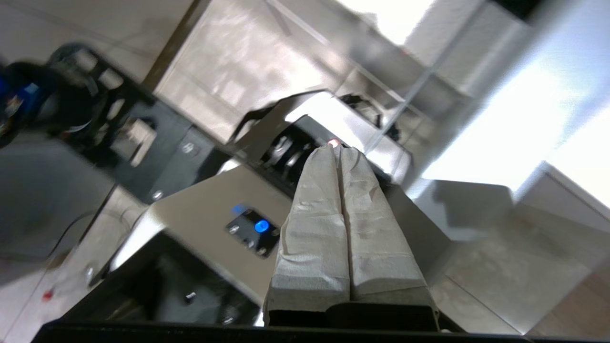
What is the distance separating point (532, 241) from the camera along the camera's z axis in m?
1.07

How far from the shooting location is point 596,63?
0.34 metres

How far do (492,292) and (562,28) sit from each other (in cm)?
104.9

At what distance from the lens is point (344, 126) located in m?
0.93

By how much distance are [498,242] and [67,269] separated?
1.74 m

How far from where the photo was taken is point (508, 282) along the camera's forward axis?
109.4 cm

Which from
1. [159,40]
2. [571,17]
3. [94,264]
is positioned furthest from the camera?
[94,264]

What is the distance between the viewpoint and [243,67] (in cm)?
109.4

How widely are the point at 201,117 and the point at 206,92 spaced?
98 mm

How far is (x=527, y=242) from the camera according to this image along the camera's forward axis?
1067mm

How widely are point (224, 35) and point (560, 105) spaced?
3.345ft

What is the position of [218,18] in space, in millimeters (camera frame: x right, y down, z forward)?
(-313, -545, 1070)

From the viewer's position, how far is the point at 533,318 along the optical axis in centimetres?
110.2

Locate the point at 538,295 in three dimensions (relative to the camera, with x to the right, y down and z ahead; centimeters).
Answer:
(83.0, 43.7, 108.5)

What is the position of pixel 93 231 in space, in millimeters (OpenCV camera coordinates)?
(-886, 243, 1257)

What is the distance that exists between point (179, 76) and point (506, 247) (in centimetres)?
135.1

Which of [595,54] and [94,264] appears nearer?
[595,54]

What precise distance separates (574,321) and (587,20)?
120.0 cm

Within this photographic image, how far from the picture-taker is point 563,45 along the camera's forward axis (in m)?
0.34

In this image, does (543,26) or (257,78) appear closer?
(543,26)

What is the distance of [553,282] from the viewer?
1.07m

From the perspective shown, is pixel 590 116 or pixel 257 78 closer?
pixel 590 116

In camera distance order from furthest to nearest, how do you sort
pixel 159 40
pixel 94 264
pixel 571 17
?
pixel 94 264, pixel 159 40, pixel 571 17
